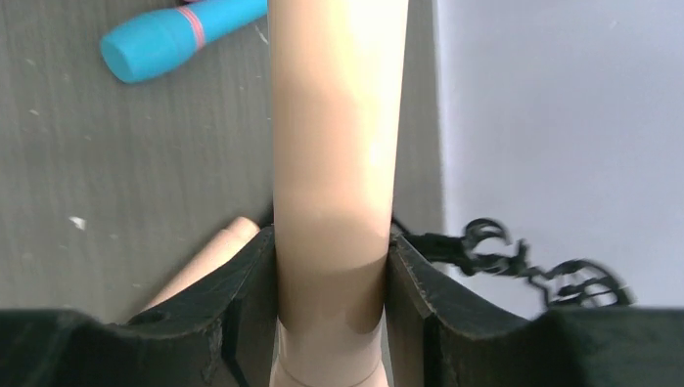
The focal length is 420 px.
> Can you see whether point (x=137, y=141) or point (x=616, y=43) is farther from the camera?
point (x=616, y=43)
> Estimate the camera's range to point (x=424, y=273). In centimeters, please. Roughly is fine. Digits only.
10
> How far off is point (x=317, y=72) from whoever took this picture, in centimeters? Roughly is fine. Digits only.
9
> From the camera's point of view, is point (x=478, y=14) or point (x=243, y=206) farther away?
point (x=478, y=14)
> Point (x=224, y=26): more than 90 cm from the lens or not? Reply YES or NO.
NO
